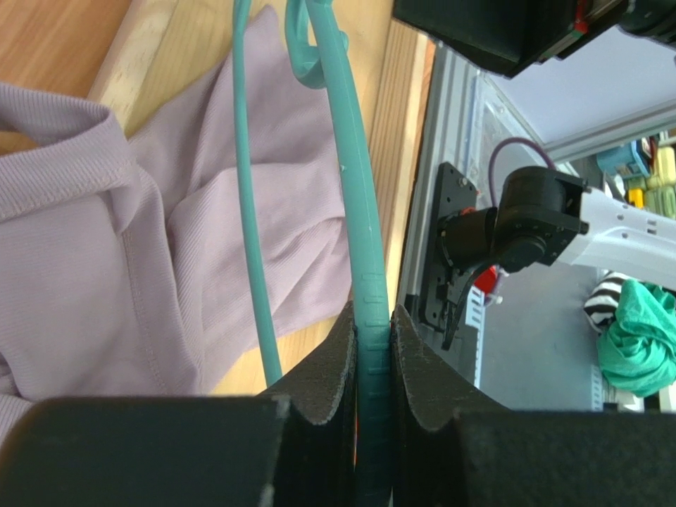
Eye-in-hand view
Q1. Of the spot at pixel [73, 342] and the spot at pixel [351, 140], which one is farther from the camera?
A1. The spot at pixel [73, 342].

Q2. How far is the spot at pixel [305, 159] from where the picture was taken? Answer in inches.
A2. 13.1 inches.

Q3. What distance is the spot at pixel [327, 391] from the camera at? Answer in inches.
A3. 3.2 inches.

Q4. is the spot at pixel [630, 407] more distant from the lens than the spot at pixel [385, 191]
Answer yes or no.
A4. Yes.

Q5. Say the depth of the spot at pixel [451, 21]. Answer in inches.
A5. 9.4 inches.

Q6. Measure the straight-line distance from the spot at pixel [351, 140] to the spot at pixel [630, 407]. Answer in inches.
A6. 34.9 inches.

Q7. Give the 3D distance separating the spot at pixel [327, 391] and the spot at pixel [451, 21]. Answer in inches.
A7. 8.9 inches.

